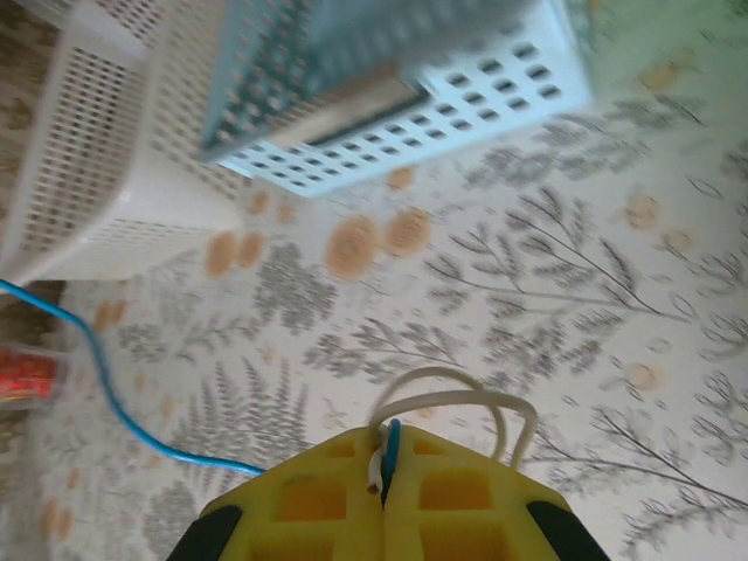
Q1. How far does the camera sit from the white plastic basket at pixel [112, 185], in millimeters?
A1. That's 491mm.

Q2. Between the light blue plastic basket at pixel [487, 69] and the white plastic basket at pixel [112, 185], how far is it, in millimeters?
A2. I'd say 451mm.

